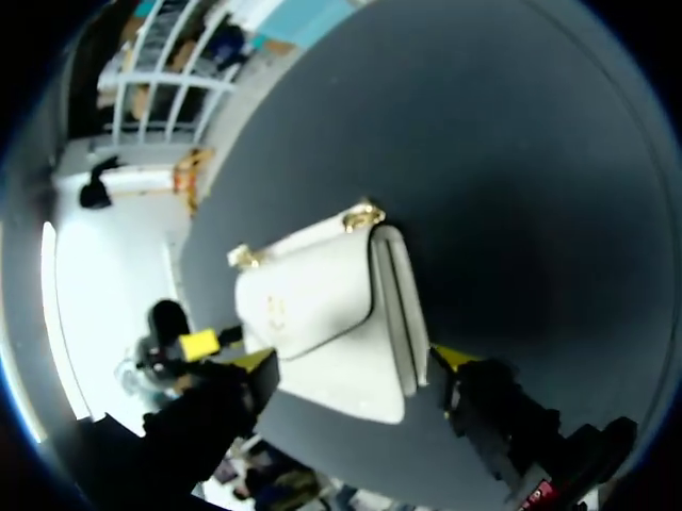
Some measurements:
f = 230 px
Question: What depth does the camera see the spot at x=482, y=314 at? (Unit: inches) Number only.
Answer: 5.5

Question: How much extra depth does the spot at x=171, y=237 have over the spot at x=238, y=320? (Unit: inches) Number only.
Answer: 68.4

Question: Let me know whether the spot at x=262, y=183 is farther from the camera than 6.1 in. Answer yes or no.
Answer: yes

Question: How distant is the spot at x=394, y=383 from the spot at x=329, y=136? (Unit: inches) Number only.
Answer: 8.5

Question: The spot at x=333, y=391 vs the spot at x=394, y=383: is the first one farther from the camera? Answer yes or no.
Answer: yes

Question: From the camera, how far is the spot at x=329, y=136? (Unit: inches) Number only.
Answer: 7.8

Question: Estimate how far the spot at x=262, y=183 lies from the spot at x=238, y=320 in the physical scene. (Unit: inches) Number only.
Answer: 10.5

